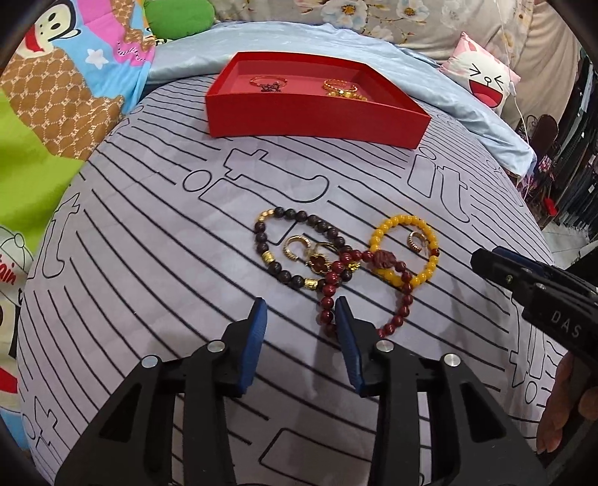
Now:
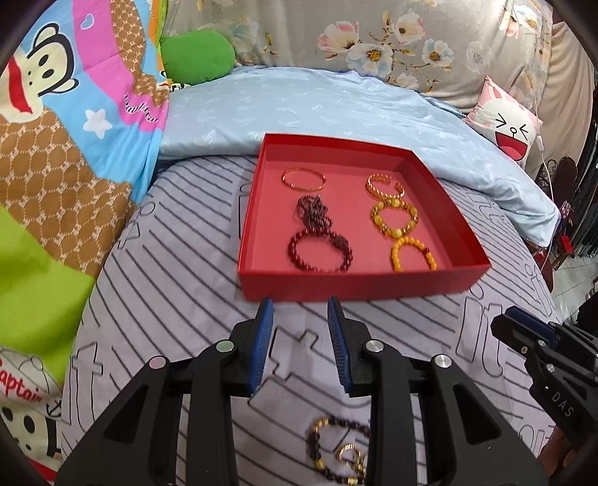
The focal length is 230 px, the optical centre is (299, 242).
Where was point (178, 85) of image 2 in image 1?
[161, 40]
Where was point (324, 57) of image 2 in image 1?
[299, 12]
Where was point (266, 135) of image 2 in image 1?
[238, 53]
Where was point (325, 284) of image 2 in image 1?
[271, 106]
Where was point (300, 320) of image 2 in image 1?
[253, 144]
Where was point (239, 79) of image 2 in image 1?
[218, 31]
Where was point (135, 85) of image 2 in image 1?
[125, 37]
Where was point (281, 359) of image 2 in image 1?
[233, 166]
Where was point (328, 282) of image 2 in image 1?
[273, 103]
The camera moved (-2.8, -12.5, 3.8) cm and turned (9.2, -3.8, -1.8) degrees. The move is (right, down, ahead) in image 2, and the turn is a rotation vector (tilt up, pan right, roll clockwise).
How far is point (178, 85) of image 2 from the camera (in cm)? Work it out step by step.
In image 1: (161, 40)
Lens distortion: too large to triangulate
Estimated depth ≈ 58.3 cm
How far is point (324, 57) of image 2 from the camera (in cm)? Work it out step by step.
In image 1: (299, 12)
Lens distortion: too large to triangulate
Estimated depth ≈ 78.0 cm
